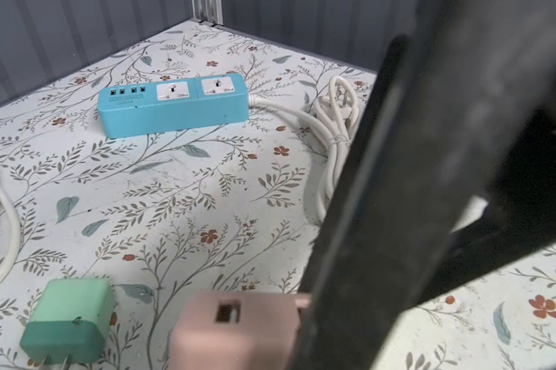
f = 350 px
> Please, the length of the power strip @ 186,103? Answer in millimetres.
156 millimetres
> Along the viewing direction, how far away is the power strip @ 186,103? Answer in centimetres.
37.7 centimetres
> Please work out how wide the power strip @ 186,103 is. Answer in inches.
2.1 inches
